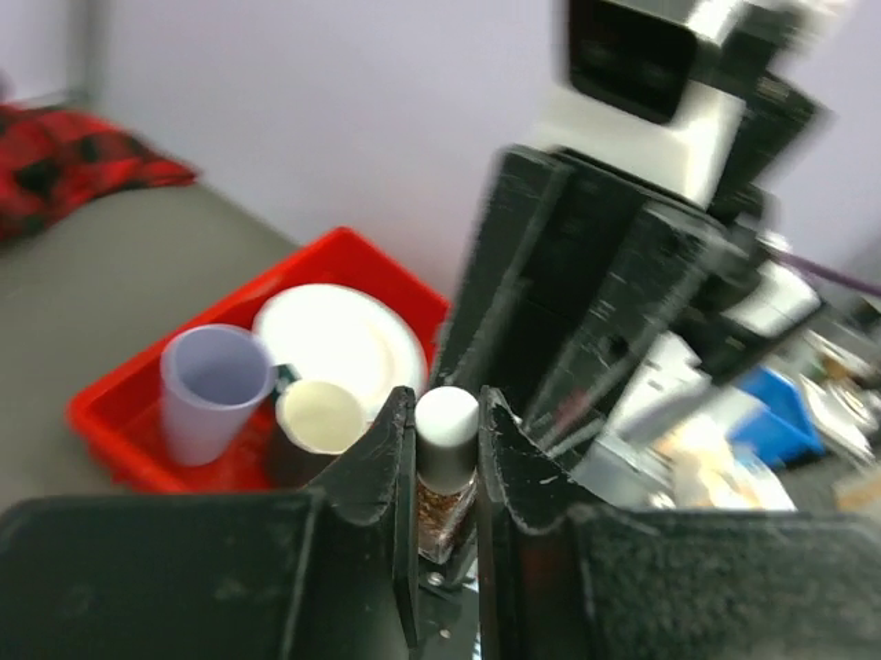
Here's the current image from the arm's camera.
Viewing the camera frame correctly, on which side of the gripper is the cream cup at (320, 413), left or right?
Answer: Left.
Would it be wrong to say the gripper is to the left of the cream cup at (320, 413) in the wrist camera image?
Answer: Yes.
